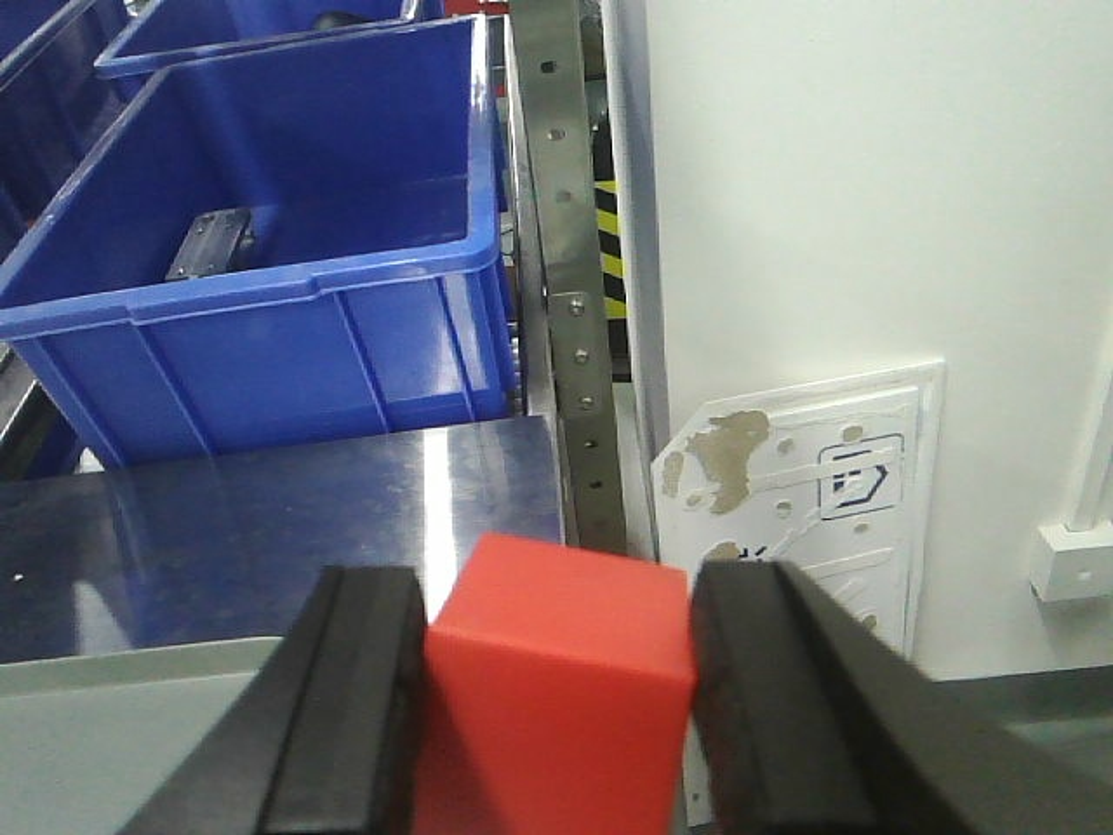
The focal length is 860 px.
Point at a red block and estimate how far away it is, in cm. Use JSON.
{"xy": [553, 698], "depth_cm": 9.4}
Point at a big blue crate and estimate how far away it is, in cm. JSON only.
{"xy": [263, 333], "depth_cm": 57.5}
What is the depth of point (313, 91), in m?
0.898
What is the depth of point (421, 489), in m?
0.564
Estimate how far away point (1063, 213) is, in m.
0.760
